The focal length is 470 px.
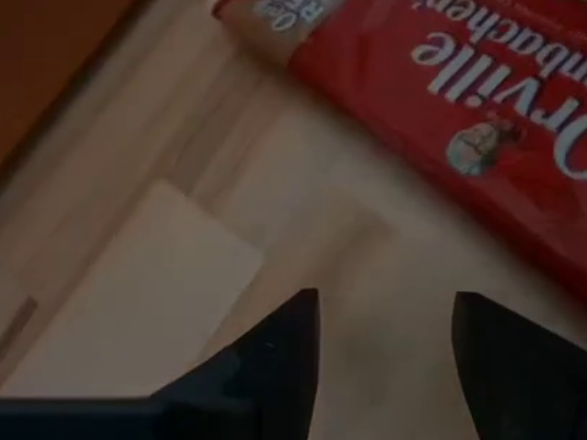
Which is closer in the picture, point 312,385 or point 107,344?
point 312,385

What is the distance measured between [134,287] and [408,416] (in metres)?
0.080

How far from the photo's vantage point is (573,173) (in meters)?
0.098

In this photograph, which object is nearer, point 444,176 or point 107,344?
point 444,176

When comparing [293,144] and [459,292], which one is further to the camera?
[293,144]

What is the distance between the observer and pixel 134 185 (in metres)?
0.140

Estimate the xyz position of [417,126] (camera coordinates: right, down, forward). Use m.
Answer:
(0.030, -0.023, 0.112)

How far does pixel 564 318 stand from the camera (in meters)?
0.100

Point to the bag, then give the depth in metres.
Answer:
(563, 106), 0.102 metres

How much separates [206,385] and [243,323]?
0.058 m

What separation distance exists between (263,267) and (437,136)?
55 millimetres

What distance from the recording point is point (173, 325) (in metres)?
0.127

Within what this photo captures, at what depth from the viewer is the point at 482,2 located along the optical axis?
0.376ft

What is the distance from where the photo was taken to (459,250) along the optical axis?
0.362 ft

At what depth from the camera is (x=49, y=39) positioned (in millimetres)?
135

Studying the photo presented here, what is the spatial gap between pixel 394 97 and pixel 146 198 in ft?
0.243

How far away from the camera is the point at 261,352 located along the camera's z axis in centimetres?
7.4

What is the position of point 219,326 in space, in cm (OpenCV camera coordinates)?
(-1.9, 2.8, 12.4)
